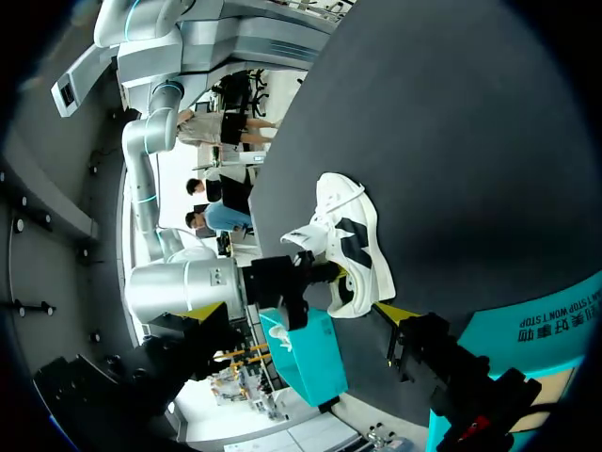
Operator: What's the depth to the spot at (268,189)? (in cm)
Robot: 85.9
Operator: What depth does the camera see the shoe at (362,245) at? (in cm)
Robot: 33.1
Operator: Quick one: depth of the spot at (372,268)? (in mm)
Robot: 325
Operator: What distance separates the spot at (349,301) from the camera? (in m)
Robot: 0.345
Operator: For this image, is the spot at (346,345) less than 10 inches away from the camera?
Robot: No
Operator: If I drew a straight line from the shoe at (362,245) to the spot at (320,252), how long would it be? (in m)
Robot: 0.075
